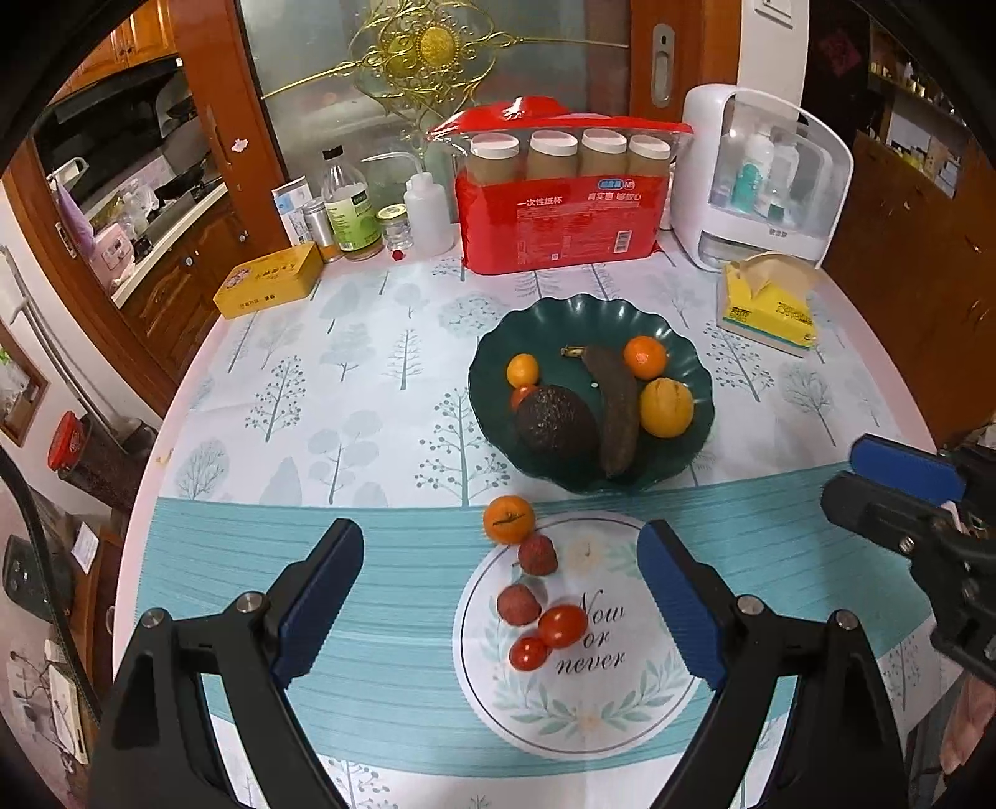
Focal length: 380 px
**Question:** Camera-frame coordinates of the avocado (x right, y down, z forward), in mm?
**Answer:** (47, 3, 296)

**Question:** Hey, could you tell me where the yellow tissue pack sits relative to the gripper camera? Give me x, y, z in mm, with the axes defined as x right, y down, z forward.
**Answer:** (334, -150, 363)

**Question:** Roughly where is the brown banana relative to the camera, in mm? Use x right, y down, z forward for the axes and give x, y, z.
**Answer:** (102, -9, 314)

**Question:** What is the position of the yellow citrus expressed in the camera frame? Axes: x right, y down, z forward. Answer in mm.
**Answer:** (143, -12, 300)

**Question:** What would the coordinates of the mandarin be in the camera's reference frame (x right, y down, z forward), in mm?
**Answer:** (9, 71, 274)

